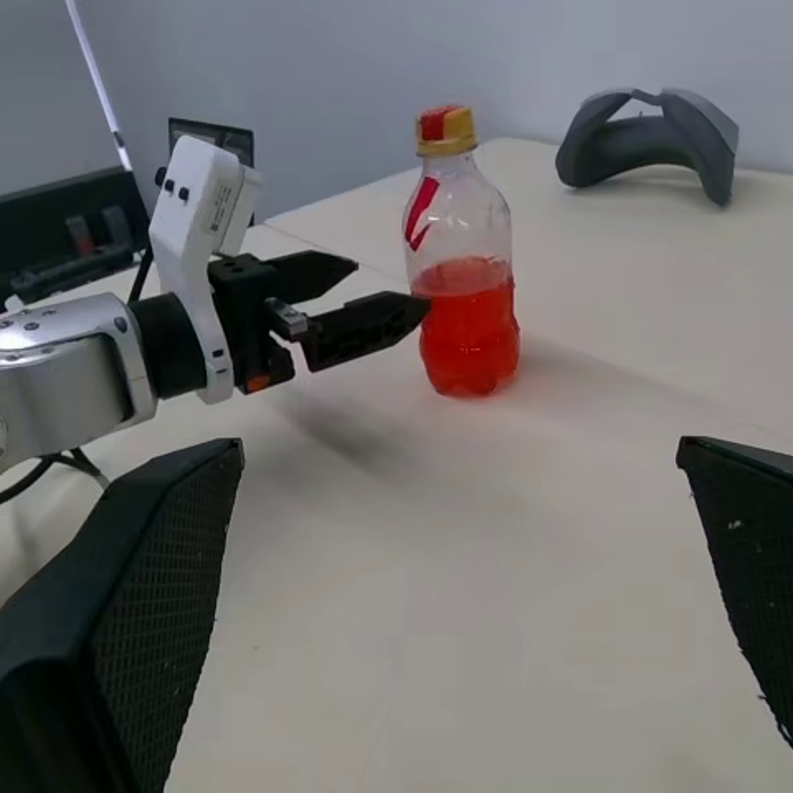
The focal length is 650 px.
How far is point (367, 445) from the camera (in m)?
0.38
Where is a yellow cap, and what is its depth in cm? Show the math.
Pixel: (443, 128)
Endpoints: (416, 133), (472, 128)
Size in the image = √((472 - 416)² + (133 - 128)²) = 56 px
Actual size ≈ 2.9 cm
Distance from the camera = focal length × actual size / size in the image = 650 × 2.9 / 56 = 33.7 cm
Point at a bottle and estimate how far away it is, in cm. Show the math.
Pixel: (458, 218)
Endpoints: (447, 106), (469, 396)
Size in the image = √((469 - 447)² + (396 - 106)²) = 291 px
Actual size ≈ 16.1 cm
Distance from the camera = focal length × actual size / size in the image = 650 × 16.1 / 291 = 36.0 cm
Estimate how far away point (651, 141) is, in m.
0.62
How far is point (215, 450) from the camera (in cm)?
9.4
